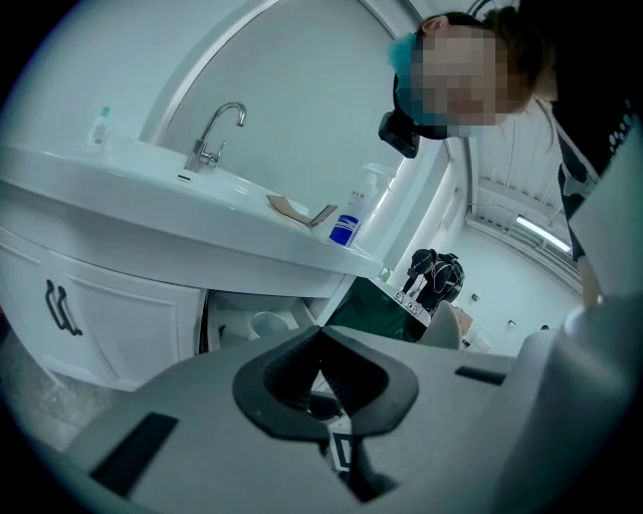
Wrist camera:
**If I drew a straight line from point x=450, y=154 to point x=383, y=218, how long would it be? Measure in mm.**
1876

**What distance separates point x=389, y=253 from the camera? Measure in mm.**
1862

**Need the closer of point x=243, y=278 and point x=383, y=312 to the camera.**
point x=243, y=278

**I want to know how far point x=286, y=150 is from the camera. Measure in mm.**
762

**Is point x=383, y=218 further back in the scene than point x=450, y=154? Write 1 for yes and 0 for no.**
0

